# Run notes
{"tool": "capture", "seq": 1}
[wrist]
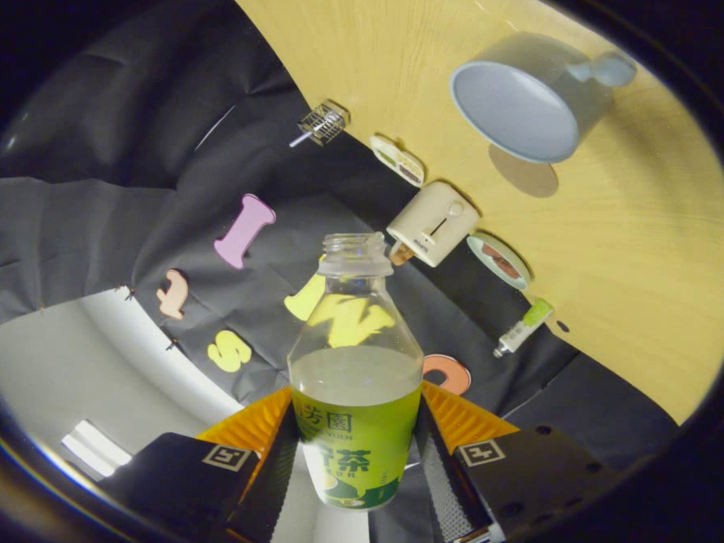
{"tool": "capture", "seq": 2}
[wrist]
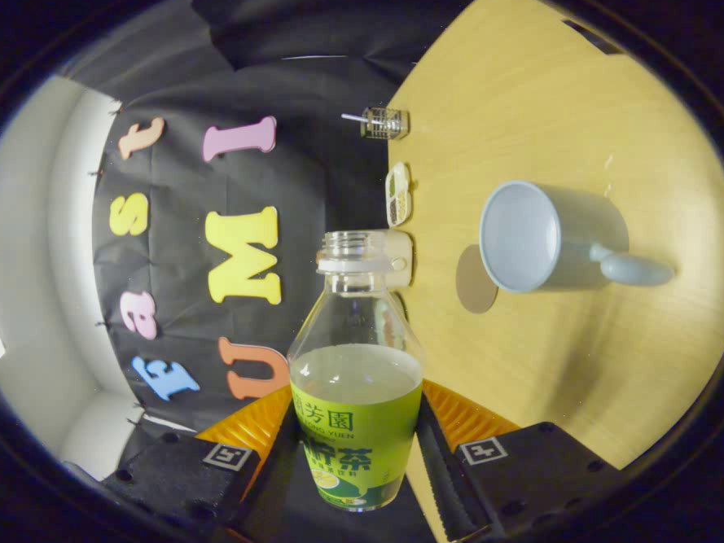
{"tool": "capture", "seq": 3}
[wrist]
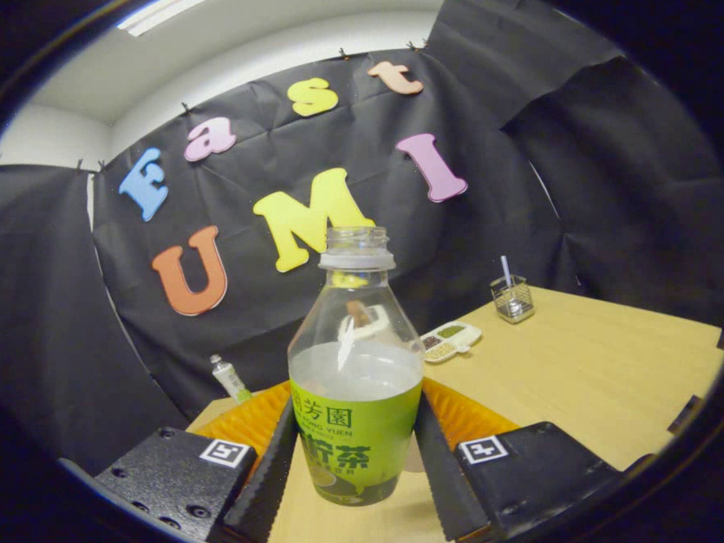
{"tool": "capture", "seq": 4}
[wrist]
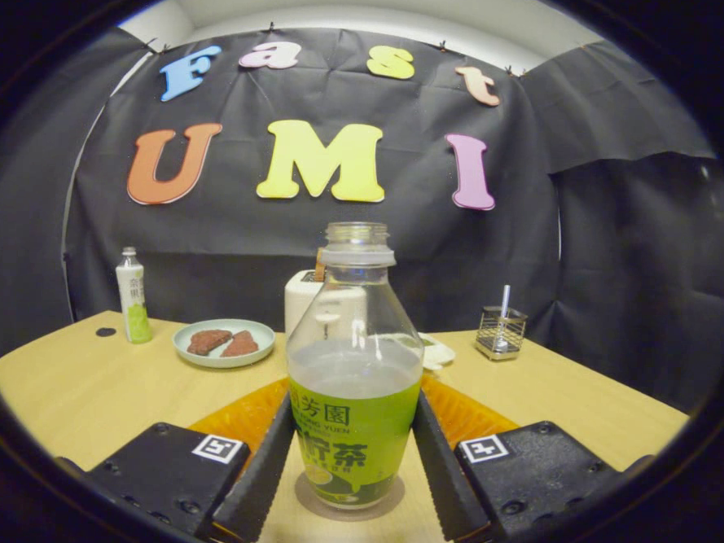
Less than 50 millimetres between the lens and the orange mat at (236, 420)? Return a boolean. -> false
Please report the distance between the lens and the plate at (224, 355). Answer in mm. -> I'd say 365 millimetres.
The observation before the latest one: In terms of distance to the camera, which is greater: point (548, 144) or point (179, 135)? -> point (179, 135)
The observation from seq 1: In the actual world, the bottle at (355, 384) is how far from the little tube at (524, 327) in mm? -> It comes to 632 millimetres.
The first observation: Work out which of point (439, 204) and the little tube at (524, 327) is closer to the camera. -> Point (439, 204) is in front.
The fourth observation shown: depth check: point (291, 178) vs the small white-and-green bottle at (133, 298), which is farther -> Point (291, 178) lies farther out.
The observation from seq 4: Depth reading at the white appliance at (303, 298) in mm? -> It's 330 millimetres away.
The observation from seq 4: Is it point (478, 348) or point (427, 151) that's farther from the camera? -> Point (427, 151) is further away.
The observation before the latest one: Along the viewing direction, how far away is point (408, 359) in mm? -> 100 millimetres from the camera.
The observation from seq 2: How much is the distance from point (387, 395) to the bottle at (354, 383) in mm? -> roughly 15 millimetres
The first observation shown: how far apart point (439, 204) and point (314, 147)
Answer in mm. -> Around 502 millimetres.
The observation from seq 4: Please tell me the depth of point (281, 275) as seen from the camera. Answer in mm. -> Its depth is about 614 millimetres.
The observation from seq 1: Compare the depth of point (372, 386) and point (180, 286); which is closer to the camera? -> It's point (372, 386).
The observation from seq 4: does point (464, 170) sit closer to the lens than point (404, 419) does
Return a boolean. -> false
